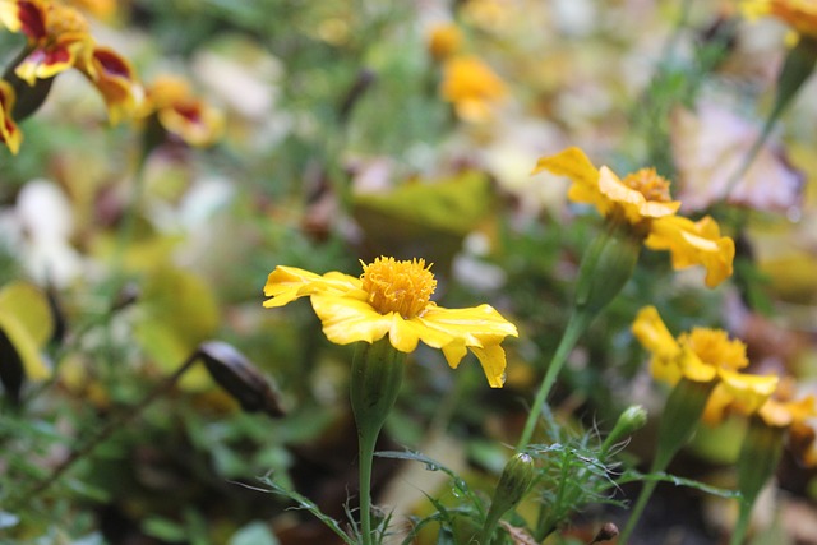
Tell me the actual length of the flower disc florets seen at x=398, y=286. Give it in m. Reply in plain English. The estimate for the length of the flower disc florets seen at x=398, y=286 is 0.012 meters.
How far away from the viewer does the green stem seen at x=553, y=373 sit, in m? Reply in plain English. The distance from the camera to the green stem seen at x=553, y=373 is 0.238 meters.
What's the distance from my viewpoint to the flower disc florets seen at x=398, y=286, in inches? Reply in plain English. In camera coordinates, the flower disc florets seen at x=398, y=286 has a depth of 8.5 inches.
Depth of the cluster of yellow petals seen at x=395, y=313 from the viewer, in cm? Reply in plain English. Along the camera's viewing axis, the cluster of yellow petals seen at x=395, y=313 is 21.2 centimeters out.
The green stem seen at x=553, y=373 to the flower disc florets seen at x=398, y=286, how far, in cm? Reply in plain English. The flower disc florets seen at x=398, y=286 lies at a distance from the green stem seen at x=553, y=373 of about 3.9 centimeters.
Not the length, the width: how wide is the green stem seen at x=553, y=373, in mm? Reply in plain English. Width-wise, the green stem seen at x=553, y=373 comes in at 2 millimeters.
